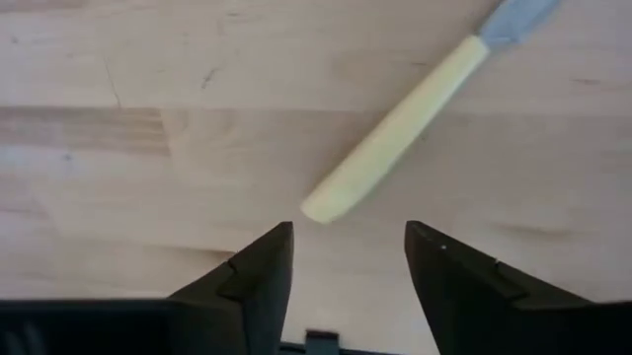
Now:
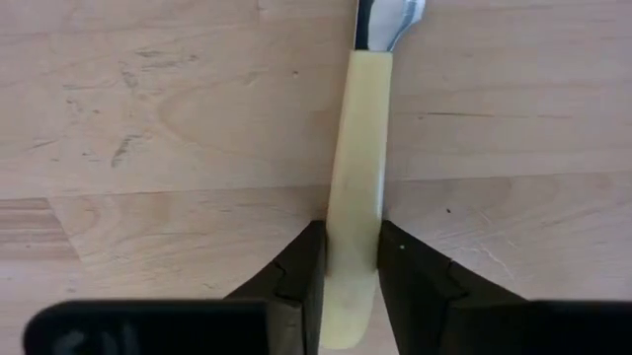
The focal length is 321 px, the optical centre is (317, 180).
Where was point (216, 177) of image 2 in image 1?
[268, 101]
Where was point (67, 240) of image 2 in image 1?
[165, 141]
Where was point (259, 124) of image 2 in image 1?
[300, 63]
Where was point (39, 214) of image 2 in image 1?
[151, 120]
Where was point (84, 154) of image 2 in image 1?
[186, 78]
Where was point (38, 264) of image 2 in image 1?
[143, 158]
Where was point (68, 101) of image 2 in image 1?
[182, 40]
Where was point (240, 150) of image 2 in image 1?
[286, 81]
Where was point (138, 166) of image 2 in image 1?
[219, 89]
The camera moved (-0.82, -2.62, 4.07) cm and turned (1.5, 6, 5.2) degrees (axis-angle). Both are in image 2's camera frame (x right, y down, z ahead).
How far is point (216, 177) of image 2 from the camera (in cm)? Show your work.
In image 1: (268, 101)
Lens distortion: small
With the camera's turn undone = (268, 101) rotated by (-1.5, -6, -5.2) degrees = (227, 115)
Disparity in y = 115 - 177 = -62 px
Pixels from centre = 115 - 180 = -65 px
Depth = (focal length × move down - pixels from centre × move ahead) / disparity = (321 × (-2.62) - (-65) × 4.07) / (-62) = (-841.02 - (-264.55)) / (-62) = -576.47 / (-62) = 9.3 cm
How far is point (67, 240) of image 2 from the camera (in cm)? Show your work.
In image 1: (165, 141)
Lens distortion: small
With the camera's turn undone = (165, 141) rotated by (-1.5, -6, -5.2) degrees = (119, 164)
Disparity in y = 164 - 240 = -76 px
Pixels from centre = 164 - 180 = -16 px
Depth = (focal length × move down - pixels from centre × move ahead) / disparity = (321 × (-2.62) - (-16) × 4.07) / (-76) = (-841.02 - (-65.12)) / (-76) = -775.9 / (-76) = 10.2 cm
